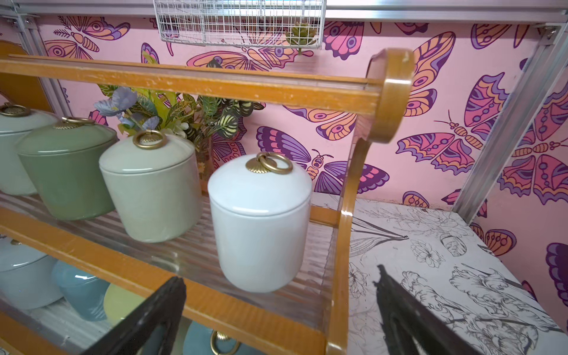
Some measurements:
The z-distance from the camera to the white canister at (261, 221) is 12.2 cm.
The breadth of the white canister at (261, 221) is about 7.0 cm.
